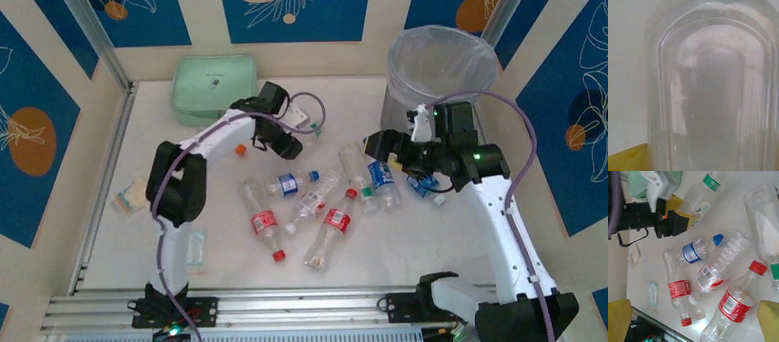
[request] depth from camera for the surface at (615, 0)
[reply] 16.8 cm.
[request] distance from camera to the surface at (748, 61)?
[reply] 15.4 cm.
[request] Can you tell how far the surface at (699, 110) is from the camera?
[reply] 15.7 cm.
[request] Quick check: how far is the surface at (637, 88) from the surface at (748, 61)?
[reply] 9.2 cm.
